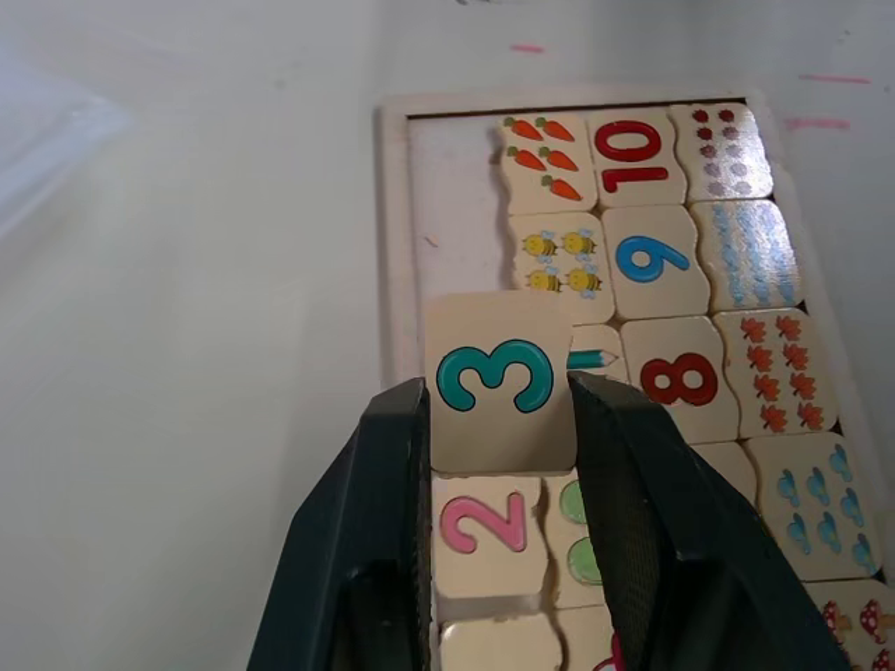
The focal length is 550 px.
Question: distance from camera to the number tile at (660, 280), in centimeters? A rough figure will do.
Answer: 16

